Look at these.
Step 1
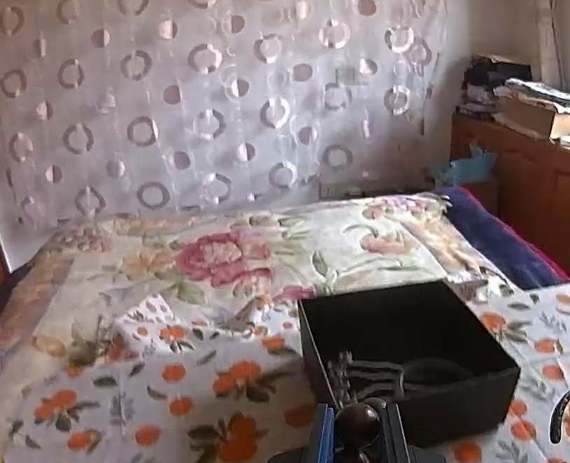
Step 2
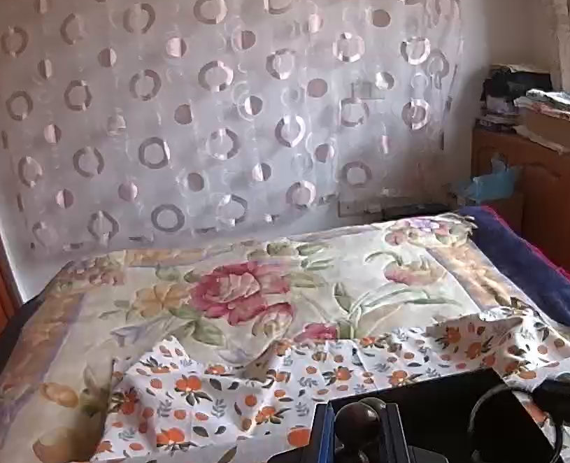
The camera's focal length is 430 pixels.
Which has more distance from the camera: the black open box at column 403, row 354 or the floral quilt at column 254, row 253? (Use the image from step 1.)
The floral quilt.
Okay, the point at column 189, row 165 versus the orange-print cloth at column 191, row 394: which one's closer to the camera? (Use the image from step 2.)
The orange-print cloth at column 191, row 394.
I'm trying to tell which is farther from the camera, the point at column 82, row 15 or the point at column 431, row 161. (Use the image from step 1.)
The point at column 431, row 161.
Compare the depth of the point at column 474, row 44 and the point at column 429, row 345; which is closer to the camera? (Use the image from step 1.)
The point at column 429, row 345.
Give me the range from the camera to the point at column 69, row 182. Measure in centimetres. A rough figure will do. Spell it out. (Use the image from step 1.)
One hundred ninety-six centimetres.
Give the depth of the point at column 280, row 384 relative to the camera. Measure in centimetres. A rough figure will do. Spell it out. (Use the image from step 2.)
Seventy-five centimetres.
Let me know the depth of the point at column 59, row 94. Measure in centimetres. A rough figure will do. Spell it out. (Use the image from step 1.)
One hundred eighty centimetres.
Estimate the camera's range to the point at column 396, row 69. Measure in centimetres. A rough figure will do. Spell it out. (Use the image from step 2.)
One hundred ninety-five centimetres.
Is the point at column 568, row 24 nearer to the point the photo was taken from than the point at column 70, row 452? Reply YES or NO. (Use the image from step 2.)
NO.
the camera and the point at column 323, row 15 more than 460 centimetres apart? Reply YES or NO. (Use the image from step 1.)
NO.
